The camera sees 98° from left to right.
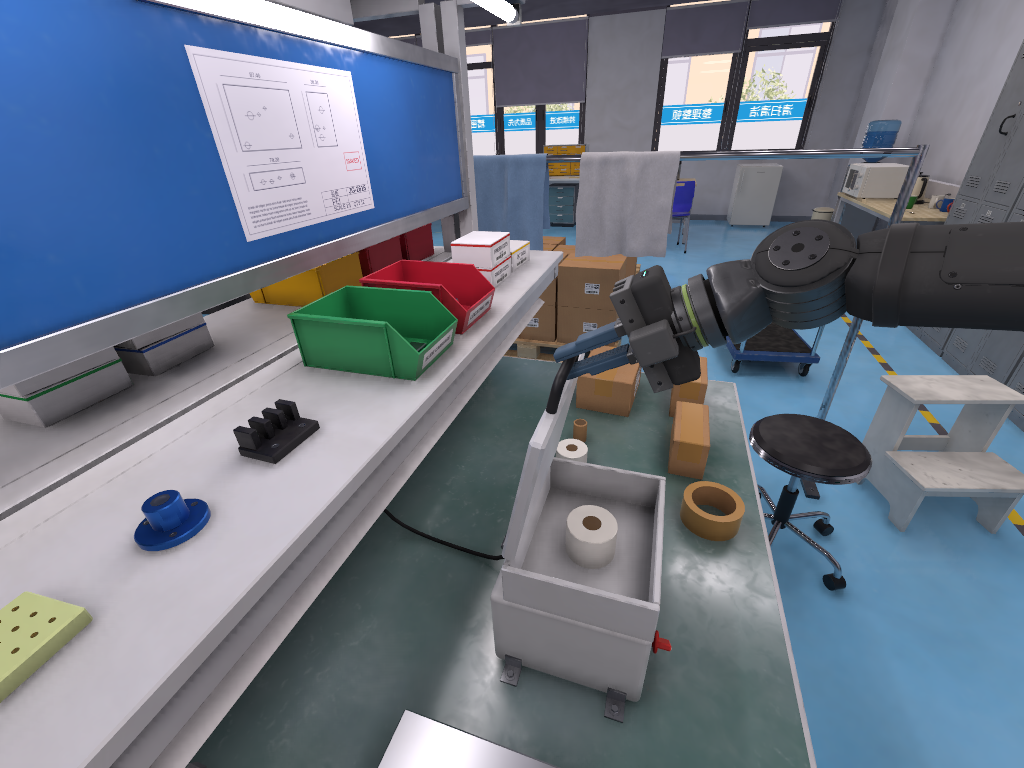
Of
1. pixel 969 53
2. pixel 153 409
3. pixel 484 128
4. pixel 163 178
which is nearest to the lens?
pixel 163 178

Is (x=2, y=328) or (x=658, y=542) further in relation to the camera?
(x=658, y=542)

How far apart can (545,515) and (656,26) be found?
8193 mm

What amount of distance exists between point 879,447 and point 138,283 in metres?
2.37

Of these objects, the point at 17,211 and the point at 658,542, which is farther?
the point at 658,542

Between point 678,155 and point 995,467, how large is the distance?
1.66 m

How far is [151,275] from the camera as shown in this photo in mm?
483

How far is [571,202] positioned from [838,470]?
6.58m

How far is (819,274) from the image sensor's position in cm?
33.5

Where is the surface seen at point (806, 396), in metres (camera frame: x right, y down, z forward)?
(1.719, 0.073, 2.583)

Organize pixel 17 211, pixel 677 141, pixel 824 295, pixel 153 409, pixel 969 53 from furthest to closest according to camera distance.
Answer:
pixel 677 141 > pixel 969 53 > pixel 153 409 > pixel 17 211 > pixel 824 295

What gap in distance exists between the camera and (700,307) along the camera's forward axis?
1.263ft

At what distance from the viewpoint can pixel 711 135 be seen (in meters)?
6.93

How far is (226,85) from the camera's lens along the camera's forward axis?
0.53m

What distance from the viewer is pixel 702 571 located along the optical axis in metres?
0.74

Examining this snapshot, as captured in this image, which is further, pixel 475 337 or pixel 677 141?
pixel 677 141

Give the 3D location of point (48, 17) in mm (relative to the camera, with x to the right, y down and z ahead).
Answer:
(-398, -315, 380)

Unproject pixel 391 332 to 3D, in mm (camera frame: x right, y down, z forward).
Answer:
(-161, -69, 589)

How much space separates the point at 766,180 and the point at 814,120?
110.5 cm

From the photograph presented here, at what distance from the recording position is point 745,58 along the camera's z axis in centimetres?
635.4

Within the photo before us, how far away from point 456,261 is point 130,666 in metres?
0.81

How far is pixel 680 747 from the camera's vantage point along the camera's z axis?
531mm

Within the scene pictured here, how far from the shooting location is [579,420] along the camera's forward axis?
1046 millimetres
